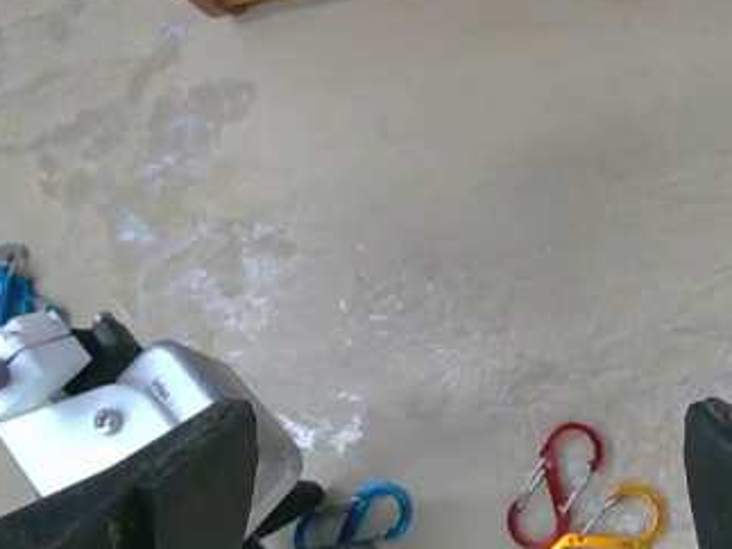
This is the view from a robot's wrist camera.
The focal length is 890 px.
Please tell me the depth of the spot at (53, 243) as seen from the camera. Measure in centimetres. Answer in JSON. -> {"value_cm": 46.0}
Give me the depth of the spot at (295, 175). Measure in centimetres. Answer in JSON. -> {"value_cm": 40.8}
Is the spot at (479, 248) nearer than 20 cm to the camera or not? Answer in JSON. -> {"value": false}
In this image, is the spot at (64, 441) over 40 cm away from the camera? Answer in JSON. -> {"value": false}
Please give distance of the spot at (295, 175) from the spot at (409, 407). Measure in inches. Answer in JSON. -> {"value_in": 4.7}
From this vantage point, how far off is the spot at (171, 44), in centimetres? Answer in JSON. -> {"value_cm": 45.8}
